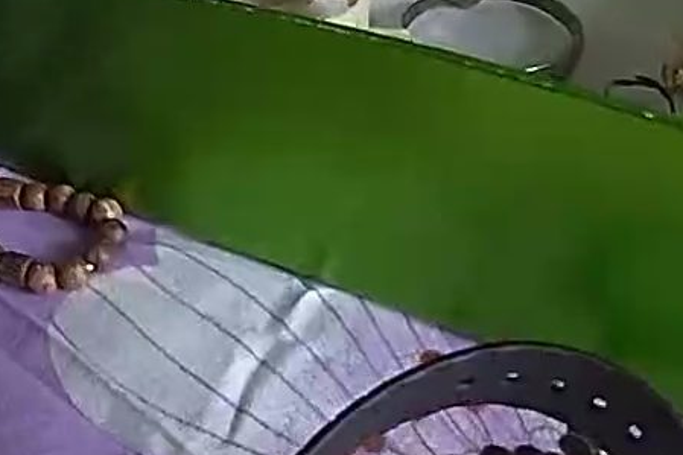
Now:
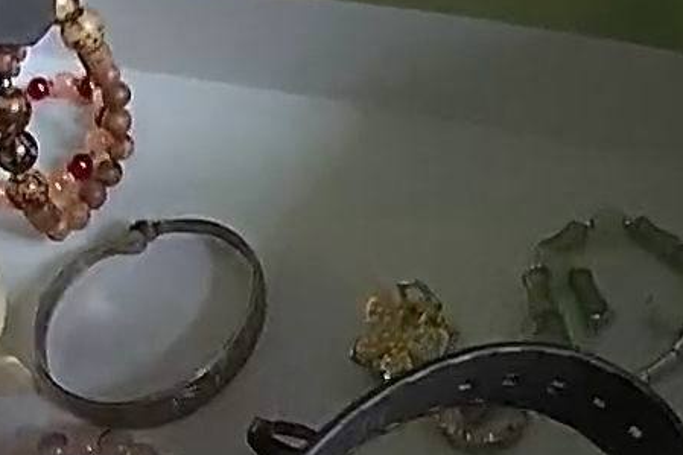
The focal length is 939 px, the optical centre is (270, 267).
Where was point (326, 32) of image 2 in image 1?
out of view
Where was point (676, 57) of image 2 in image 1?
out of view
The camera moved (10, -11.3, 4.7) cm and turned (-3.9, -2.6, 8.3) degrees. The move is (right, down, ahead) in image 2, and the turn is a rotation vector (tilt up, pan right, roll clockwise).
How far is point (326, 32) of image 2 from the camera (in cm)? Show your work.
In image 1: out of view, so can't triangulate
Depth by eye ~ 24.5 cm
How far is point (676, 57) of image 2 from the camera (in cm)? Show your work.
In image 1: out of view, so can't triangulate
Depth by eye ~ 19.7 cm
